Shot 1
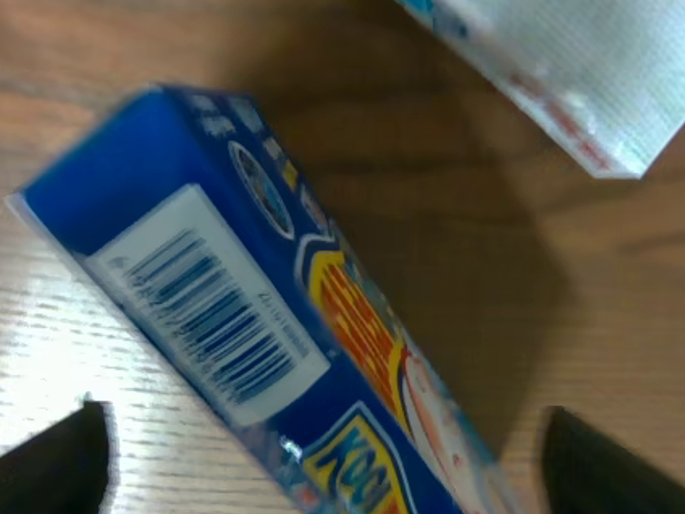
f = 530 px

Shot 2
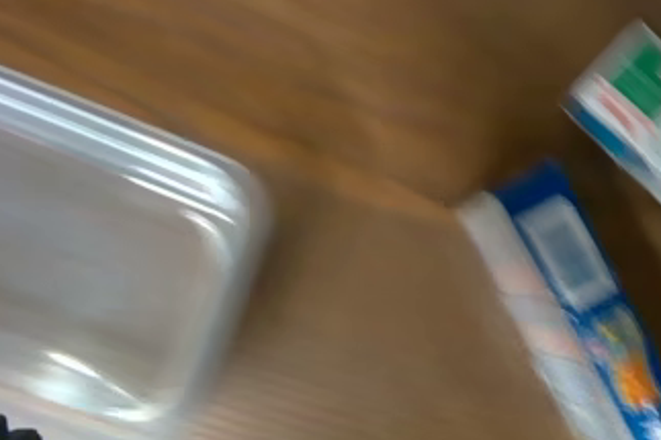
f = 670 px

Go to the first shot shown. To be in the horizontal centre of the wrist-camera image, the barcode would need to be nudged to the right.
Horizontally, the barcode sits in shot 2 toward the right.
